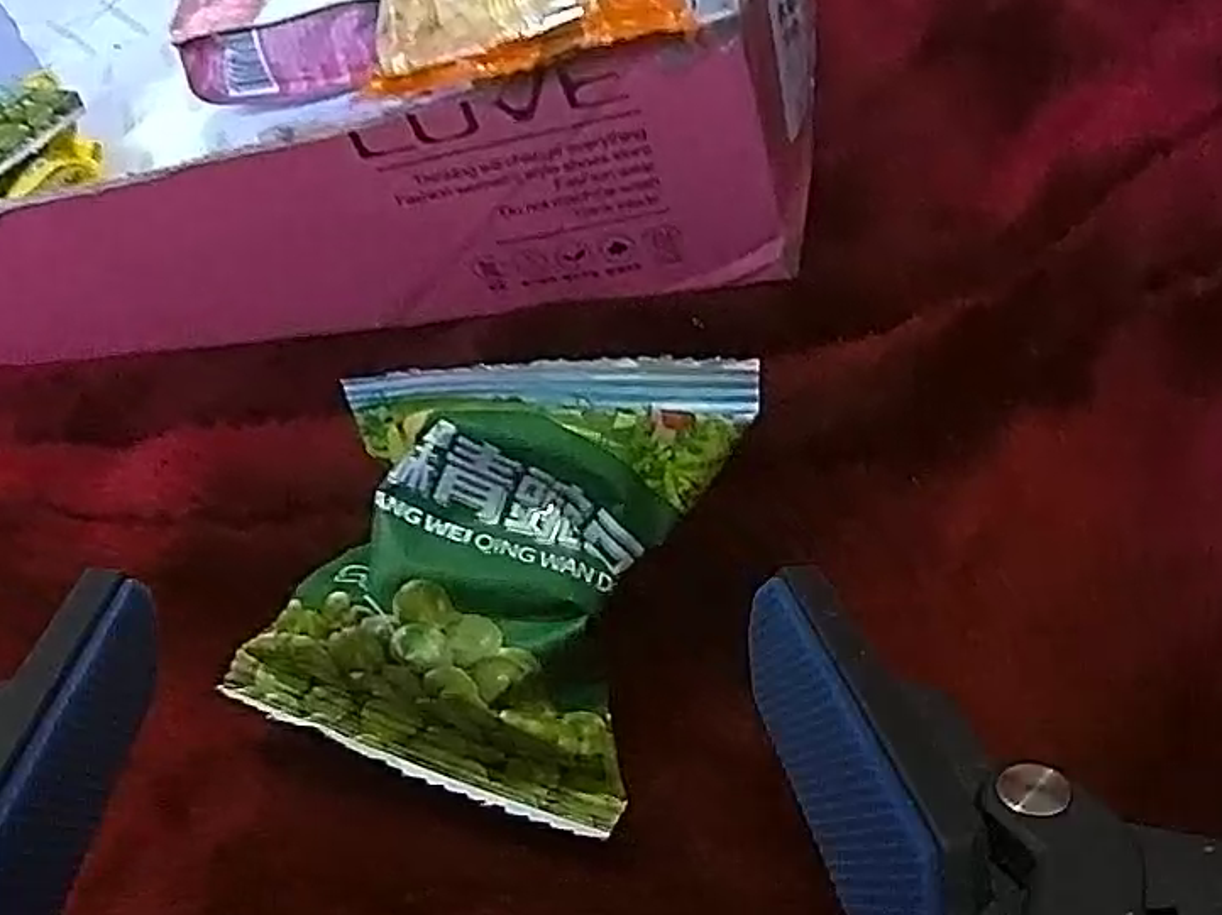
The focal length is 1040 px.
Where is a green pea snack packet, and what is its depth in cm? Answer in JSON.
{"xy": [442, 652], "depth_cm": 12.0}
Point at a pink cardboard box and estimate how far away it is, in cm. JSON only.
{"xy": [630, 171], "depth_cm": 16.0}
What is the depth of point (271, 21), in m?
0.246
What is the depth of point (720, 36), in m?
0.142
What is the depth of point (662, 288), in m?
0.177
